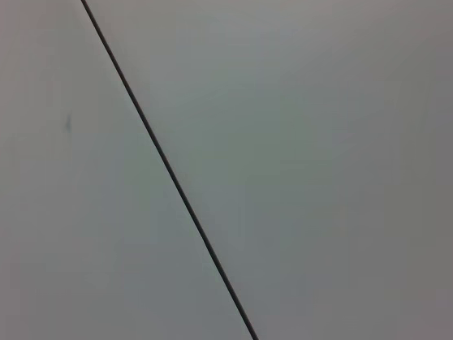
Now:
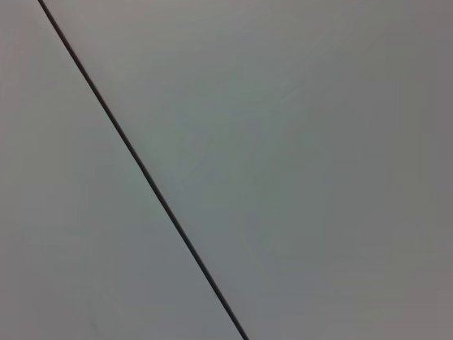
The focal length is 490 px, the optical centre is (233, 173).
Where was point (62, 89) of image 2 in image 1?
[136, 162]
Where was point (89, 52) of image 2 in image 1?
[164, 128]
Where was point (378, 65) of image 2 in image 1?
[446, 153]
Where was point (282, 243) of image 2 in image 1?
[343, 329]
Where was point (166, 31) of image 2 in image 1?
[237, 111]
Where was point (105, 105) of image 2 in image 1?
[175, 178]
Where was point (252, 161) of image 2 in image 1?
[315, 242]
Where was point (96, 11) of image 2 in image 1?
[173, 91]
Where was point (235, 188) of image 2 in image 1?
[297, 269]
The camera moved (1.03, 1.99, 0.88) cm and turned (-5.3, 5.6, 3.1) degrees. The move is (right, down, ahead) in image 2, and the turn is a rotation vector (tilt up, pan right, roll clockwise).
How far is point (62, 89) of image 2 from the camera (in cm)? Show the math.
Same point in image 1: (136, 162)
Lens distortion: small
Corrected for the turn = (136, 162) rotated by (5.3, -5.6, -3.1) degrees = (83, 122)
Disparity in y = 122 − 89 = 33 px
Pixels from centre = 122 − 173 = -51 px
Depth = (focal length × move down − pixels from centre × move ahead) / disparity = (490 × 1.99 − (-51) × 0.88) / 33 = (975.1 − (-44.88)) / 33 = 1019.98 / 33 = 30.9 cm
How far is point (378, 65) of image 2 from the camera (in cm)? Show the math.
Same point in image 1: (446, 153)
Lens distortion: small
Corrected for the turn = (446, 153) rotated by (5.3, -5.6, -3.1) degrees = (390, 99)
Disparity in y = 99 − 65 = 34 px
Pixels from centre = 99 − 173 = -74 px
Depth = (focal length × move down − pixels from centre × move ahead) / disparity = (490 × 1.99 − (-74) × 0.88) / 34 = (975.1 − (-65.12)) / 34 = 1040.22 / 34 = 30.6 cm
